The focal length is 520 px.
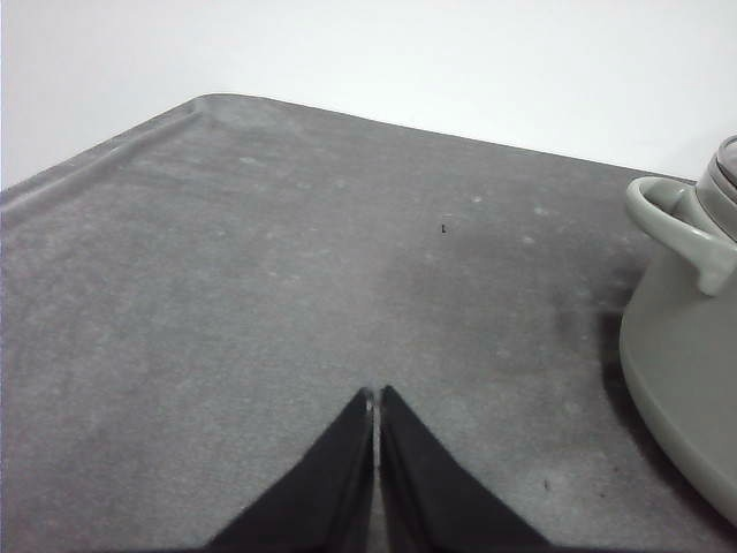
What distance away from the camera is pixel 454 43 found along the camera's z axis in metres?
0.660

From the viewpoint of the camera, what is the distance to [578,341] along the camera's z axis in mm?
358

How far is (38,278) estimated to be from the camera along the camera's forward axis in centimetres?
33.4

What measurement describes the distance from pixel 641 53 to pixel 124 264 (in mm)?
615

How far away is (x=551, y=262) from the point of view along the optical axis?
0.450 metres

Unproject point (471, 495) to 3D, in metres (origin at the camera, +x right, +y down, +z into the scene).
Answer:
(0.014, 0.035, 0.083)

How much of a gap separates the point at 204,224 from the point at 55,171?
0.521 feet

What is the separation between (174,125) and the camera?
0.608 meters

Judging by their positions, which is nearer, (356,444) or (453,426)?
(356,444)

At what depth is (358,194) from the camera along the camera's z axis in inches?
20.34

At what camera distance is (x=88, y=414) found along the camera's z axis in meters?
0.253

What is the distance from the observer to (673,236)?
0.229 metres

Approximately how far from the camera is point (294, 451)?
25.1cm

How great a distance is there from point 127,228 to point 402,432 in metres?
0.364

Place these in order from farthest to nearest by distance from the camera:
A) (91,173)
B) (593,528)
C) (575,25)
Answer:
(575,25) > (91,173) > (593,528)

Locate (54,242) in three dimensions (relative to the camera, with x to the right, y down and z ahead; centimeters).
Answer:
(-23.1, -2.3, 37.0)

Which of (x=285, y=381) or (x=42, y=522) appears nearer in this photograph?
(x=42, y=522)

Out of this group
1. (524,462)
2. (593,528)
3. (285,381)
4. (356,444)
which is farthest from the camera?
(285,381)

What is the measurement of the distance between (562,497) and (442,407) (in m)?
0.073

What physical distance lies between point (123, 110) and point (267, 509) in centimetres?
81.4

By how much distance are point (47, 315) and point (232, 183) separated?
0.224m

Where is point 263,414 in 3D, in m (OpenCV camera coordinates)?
(-0.062, 0.071, 0.268)

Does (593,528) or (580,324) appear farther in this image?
(580,324)
